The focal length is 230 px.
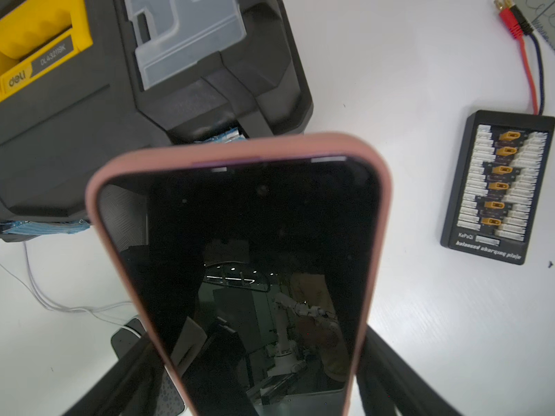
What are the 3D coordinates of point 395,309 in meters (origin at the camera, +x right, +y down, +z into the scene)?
(0.141, 0.114, 0.296)

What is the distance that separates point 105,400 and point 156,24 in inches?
8.02

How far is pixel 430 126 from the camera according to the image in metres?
0.296

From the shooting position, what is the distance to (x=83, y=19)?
17.3 cm

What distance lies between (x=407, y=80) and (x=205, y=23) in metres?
0.258

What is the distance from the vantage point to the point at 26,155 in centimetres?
18.1

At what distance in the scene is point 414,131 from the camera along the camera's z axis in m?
0.299

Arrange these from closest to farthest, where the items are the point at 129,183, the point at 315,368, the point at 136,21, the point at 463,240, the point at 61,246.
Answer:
the point at 129,183 → the point at 315,368 → the point at 136,21 → the point at 463,240 → the point at 61,246

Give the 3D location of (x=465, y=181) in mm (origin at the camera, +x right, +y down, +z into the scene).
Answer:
(204, -27, 274)

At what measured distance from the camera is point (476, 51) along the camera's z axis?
0.952 ft

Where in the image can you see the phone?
[252, 269]

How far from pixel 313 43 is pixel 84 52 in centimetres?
27.1

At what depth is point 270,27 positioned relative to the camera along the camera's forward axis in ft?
0.498

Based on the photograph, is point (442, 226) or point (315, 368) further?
point (442, 226)

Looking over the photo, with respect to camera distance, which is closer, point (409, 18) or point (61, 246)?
point (409, 18)

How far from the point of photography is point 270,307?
9.6cm

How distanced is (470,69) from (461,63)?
1.2 centimetres

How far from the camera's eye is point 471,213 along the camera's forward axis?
271mm
